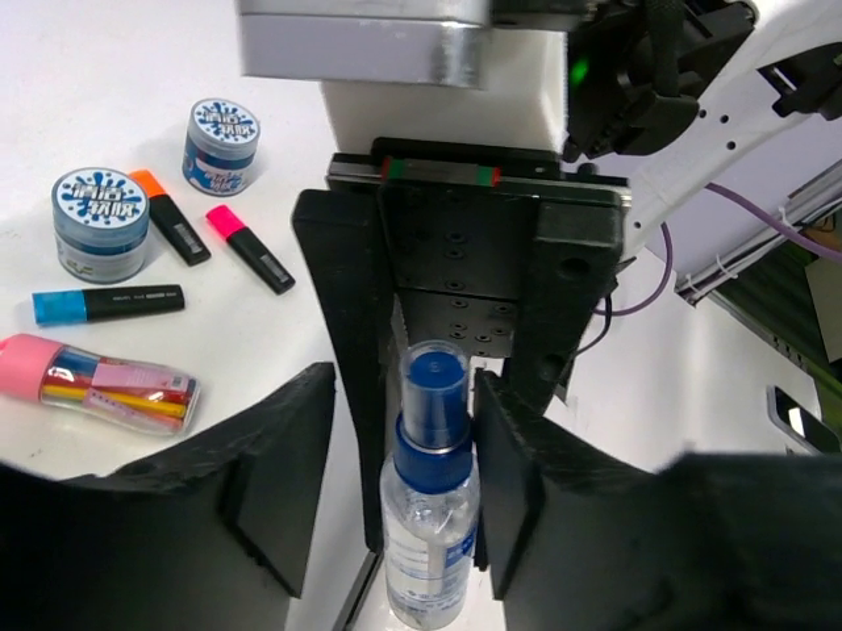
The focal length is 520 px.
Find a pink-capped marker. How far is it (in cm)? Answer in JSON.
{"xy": [238, 235], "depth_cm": 49.3}
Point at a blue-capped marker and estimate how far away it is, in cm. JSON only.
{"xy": [80, 305], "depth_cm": 39.1}
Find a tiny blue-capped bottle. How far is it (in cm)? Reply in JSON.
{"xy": [428, 479], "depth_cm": 14.0}
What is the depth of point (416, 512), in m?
0.149
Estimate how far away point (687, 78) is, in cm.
21.5
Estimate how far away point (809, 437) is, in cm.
80.8
